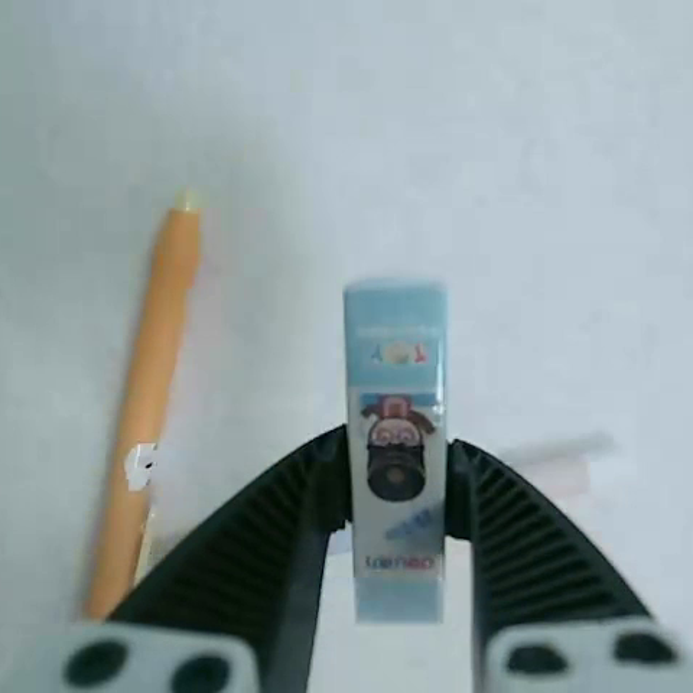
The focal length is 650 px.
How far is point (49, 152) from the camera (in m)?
0.185
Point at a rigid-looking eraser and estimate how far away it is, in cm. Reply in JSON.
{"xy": [396, 370], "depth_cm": 12.2}
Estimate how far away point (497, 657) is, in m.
0.079
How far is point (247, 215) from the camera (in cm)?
19.4
